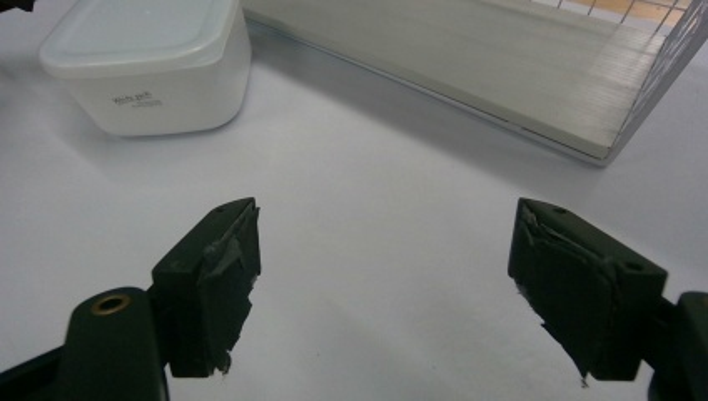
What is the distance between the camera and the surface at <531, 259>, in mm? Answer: about 85 mm
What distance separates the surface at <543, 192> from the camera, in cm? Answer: about 21.6 cm
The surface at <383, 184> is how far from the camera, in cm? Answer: about 22.6 cm
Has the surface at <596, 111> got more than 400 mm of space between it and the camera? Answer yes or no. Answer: no
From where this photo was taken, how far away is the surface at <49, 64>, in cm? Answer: about 20.6 cm
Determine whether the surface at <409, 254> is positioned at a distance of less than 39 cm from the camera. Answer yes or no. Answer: yes
